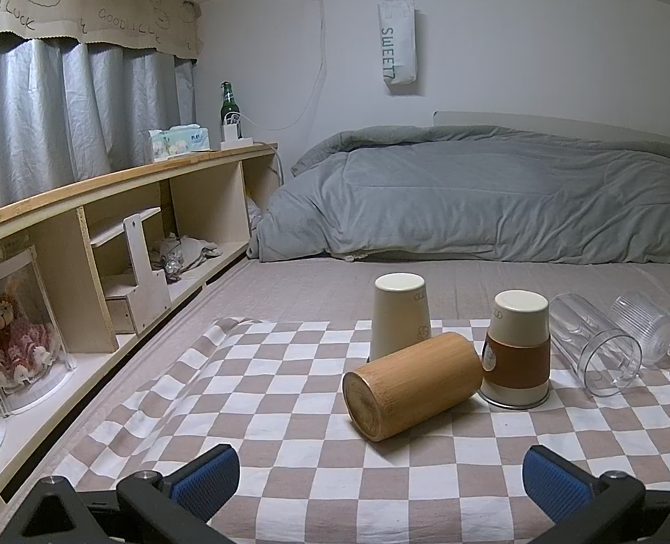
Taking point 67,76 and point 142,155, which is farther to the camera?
point 142,155

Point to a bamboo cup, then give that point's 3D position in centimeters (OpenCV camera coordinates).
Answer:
(411,386), at (6.5, 9.8, 35.7)

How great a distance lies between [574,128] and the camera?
1296 mm

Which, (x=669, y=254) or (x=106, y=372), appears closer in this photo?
(x=106, y=372)

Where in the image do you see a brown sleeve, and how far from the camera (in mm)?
[516, 357], 380 mm

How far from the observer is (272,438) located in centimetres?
38.4

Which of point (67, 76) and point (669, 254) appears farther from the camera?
point (669, 254)

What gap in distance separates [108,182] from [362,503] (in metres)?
0.616

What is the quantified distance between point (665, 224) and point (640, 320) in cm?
83.6

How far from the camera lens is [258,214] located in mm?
1456

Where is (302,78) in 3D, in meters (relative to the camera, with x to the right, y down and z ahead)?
(-0.129, -0.691, 1.423)

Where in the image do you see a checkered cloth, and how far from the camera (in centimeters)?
(325, 447), 36.7 centimeters

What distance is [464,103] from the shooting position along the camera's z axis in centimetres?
136.3

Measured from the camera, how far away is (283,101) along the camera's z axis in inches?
57.44

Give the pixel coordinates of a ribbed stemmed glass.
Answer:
(650,334)

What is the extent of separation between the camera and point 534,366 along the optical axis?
38.0cm

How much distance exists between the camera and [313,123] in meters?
1.467

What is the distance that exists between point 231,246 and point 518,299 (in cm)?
95.9

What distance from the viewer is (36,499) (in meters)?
0.072

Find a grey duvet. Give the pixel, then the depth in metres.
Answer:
(526, 199), 1.083 metres

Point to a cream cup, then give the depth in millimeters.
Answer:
(400,317), 451 millimeters

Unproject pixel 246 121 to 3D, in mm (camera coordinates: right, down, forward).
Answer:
(-330, -558, 1500)

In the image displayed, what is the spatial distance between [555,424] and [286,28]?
150.3 centimetres
